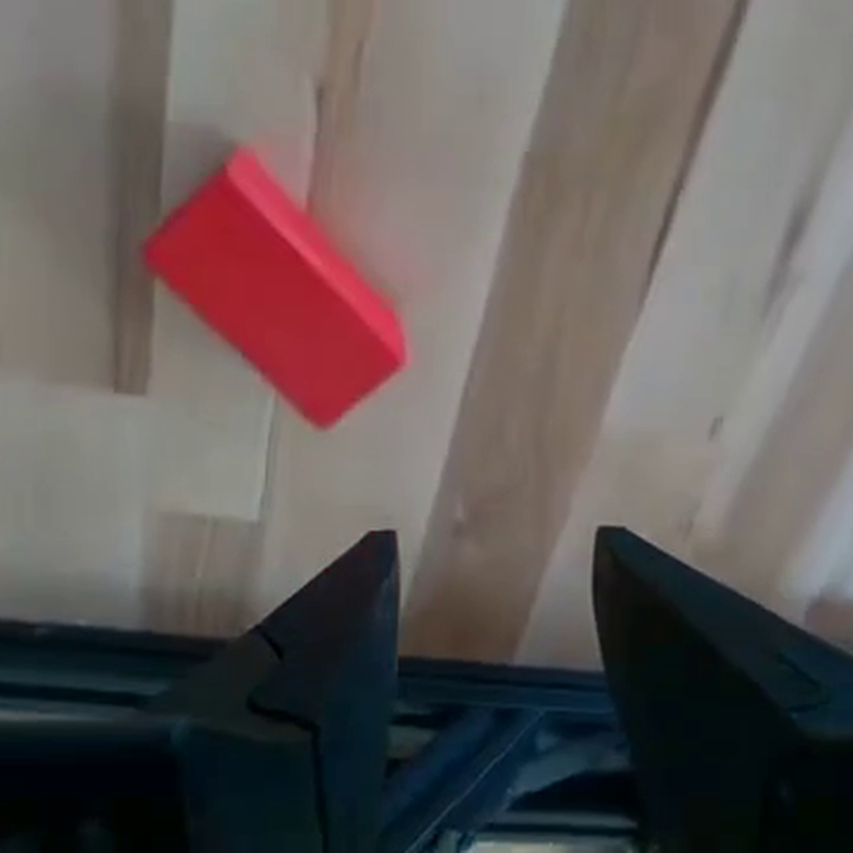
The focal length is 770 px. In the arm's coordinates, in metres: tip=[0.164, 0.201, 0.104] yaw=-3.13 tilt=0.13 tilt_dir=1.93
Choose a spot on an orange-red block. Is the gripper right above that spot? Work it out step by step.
Orange-red block: at (278, 292)
Spot straight below the gripper: (452, 302)
Offset right in the image ≈ -0.043 m
Offset up in the image ≈ 0.013 m
Image right, in the arm's axes = (cos(yaw), sin(yaw)) = (cos(-3.13), sin(-3.13)) = (-1.000, -0.012)
Image up, in the arm's axes = (-sin(yaw), cos(yaw)) = (0.012, -1.000)
Move = offset right × image right + offset up × image up = -0.043 × (-1.000, -0.012) + 0.013 × (0.012, -1.000) = (0.043, -0.012) m
Target = tip + move = (0.164, 0.201) + (0.043, -0.012) = (0.207, 0.189) m
Distance to move = √(0.043² + (-0.012)²) = 0.045 m
Lined up (within 0.02 m)? 0.045 ≥ 0.02, so no
